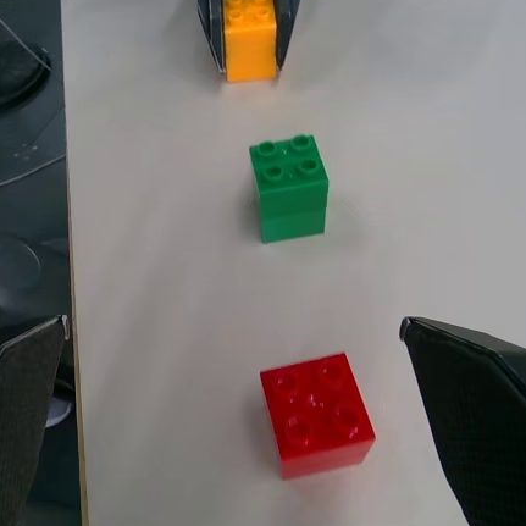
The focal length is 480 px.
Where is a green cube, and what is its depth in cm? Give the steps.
Pixel: (292, 181)
Edges: (285, 141), (299, 235)
Apparent span = sqrt((299 - 285)^2 + (235 - 141)^2) = 95 px
Real span ≈ 4.4 cm
Depth = focal length * real span / apparent span = 480 * 4.4 / 95 = 22.2 cm
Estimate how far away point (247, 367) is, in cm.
20.2
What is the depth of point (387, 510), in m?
0.17
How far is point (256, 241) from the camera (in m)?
0.24
